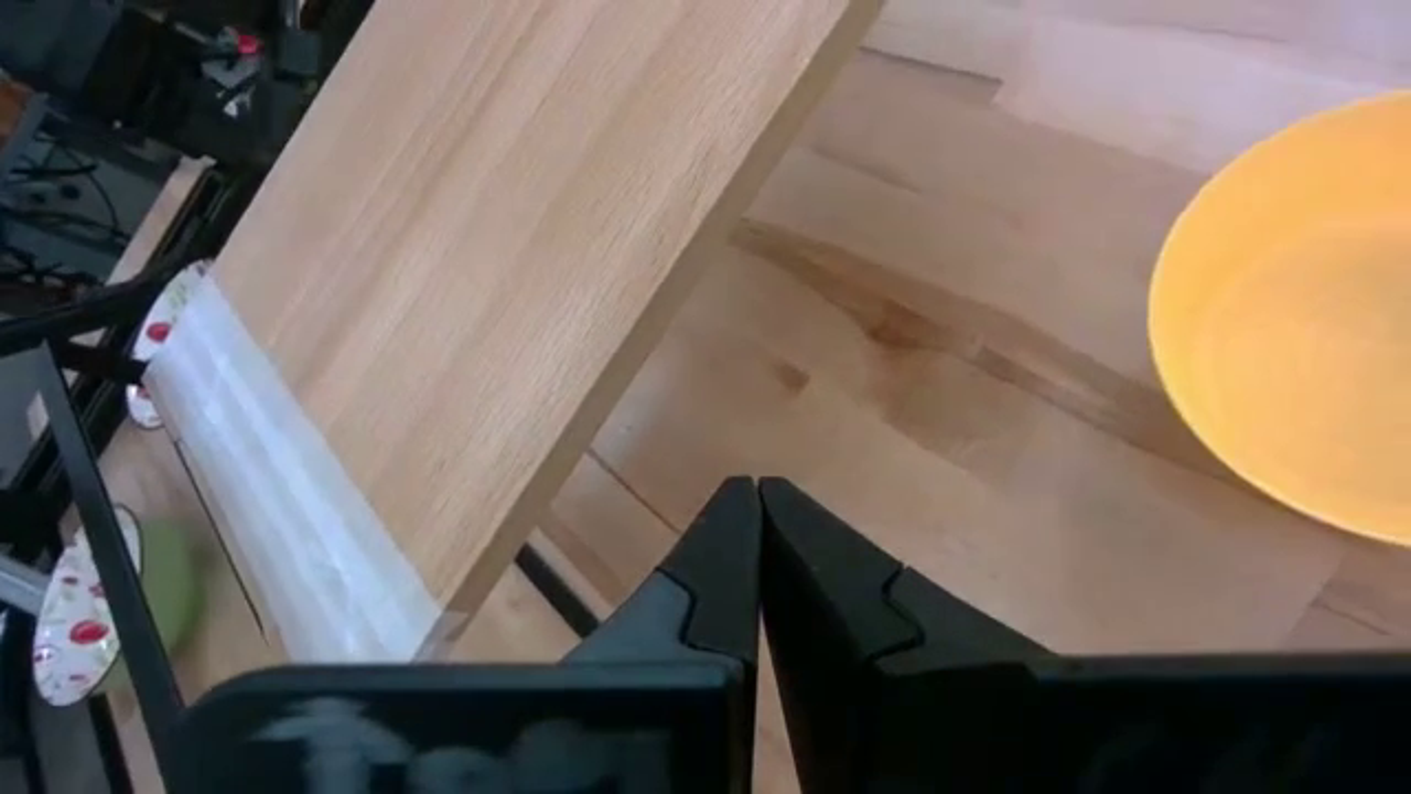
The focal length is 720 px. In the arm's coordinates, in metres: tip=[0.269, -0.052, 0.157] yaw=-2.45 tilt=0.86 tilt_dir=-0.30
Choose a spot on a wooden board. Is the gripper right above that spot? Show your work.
Wooden board: pixel (525, 162)
Going straight down, the gripper lands at: (998, 590)
Offset right in the picture ≈ -0.080 m
Offset up in the picture ≈ 0.106 m
Picture right, in the arm's axes = (cos(yaw), sin(yaw)) = (cos(-2.45), sin(-2.45)) = (-0.770, -0.638)
Picture up, in the arm's axes = (-sin(yaw), cos(yaw)) = (0.638, -0.770)
Move = offset right × picture right + offset up × picture up = -0.080 × (-0.770, -0.638) + 0.106 × (0.638, -0.770) = (0.129, -0.031) m
Target = tip + move = (0.269, -0.052) + (0.129, -0.031) = (0.398, -0.083) m
Length of the move = √(0.129² + (-0.031)²) = 0.133 m
Lined up (within 0.02 m)? 0.133 ≥ 0.02, so no
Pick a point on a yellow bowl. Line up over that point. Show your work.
Yellow bowl: pixel (1282, 283)
Going straight down, the gripper lands at: (998, 590)
Offset right in the picture ≈ 0.095 m
Offset up in the picture ≈ 0.086 m
Picture right, in the arm's axes = (cos(yaw), sin(yaw)) = (cos(-2.45), sin(-2.45)) = (-0.770, -0.638)
Picture up, in the arm's axes = (-sin(yaw), cos(yaw)) = (0.638, -0.770)
Move = offset right × picture right + offset up × picture up = 0.095 × (-0.770, -0.638) + 0.086 × (0.638, -0.770) = (-0.018, -0.127) m
Target = tip + move = (0.269, -0.052) + (-0.018, -0.127) = (0.251, -0.179) m
Length of the move = √((-0.018)² + (-0.127)²) = 0.128 m
Lined up already (within 0.02 m)? 0.128 ≥ 0.02, so no
